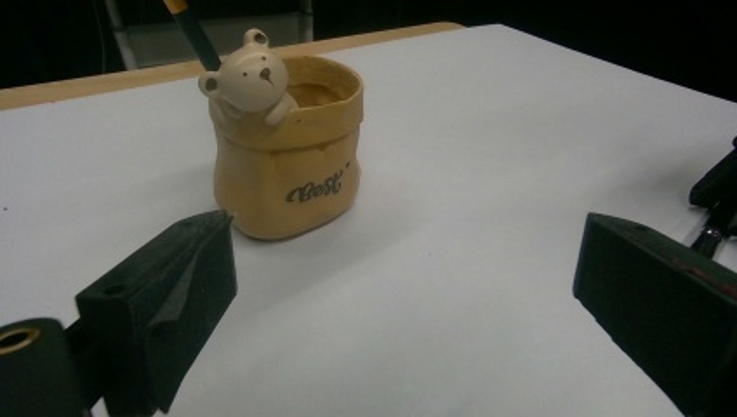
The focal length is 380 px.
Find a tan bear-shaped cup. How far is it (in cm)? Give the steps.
Position in the image: (287, 148)
Edge pixels: (215, 141), (361, 120)
Size in the image = sqrt((361 - 215)^2 + (141 - 120)^2) = 148 px
Physical size ≈ 7.4 cm
Depth = focal length * physical size / size in the image = 380 * 7.4 / 148 = 19.0 cm
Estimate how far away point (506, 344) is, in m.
0.17
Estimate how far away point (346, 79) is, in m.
0.21
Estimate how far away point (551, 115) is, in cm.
36.7
